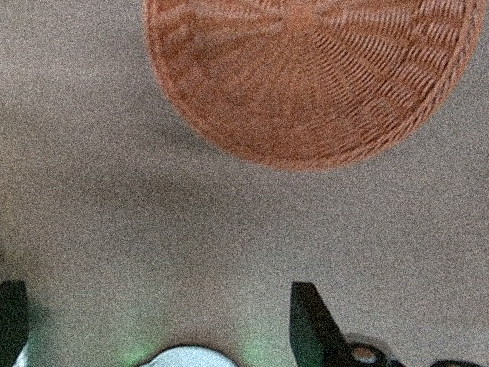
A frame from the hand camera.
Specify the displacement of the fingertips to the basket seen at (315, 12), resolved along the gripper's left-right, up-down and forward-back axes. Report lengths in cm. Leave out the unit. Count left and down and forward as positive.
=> -12.9, -13.3, 29.1
